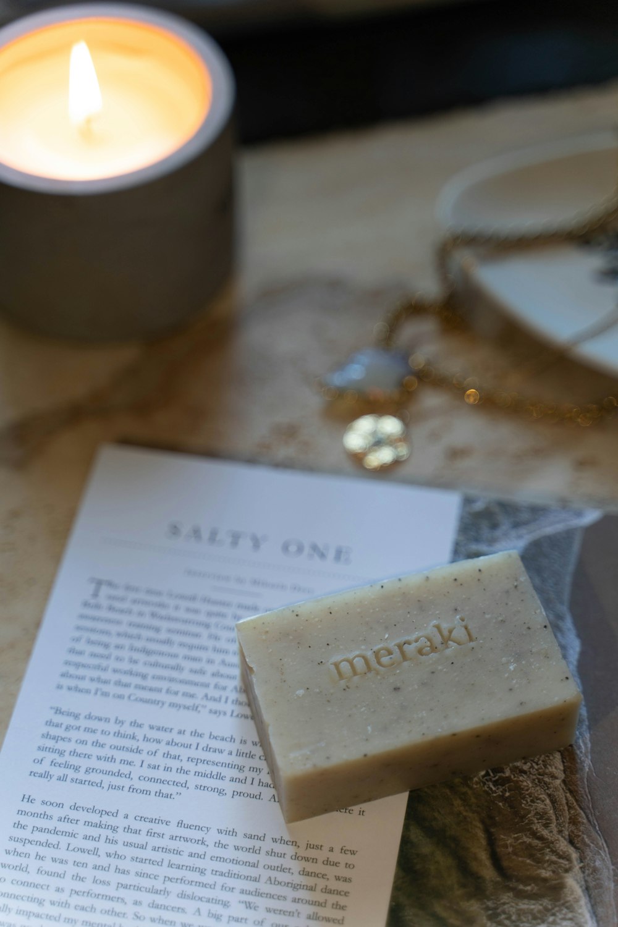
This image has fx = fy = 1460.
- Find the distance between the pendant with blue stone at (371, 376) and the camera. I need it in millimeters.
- approximately 408 mm
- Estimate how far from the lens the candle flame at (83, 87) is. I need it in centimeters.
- approximately 38.4 cm
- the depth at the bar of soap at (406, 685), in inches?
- approximately 13.1 in
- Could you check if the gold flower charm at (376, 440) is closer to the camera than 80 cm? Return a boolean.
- true
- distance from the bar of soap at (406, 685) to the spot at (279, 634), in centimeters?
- approximately 3.1 cm
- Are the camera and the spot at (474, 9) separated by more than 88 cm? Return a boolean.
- false
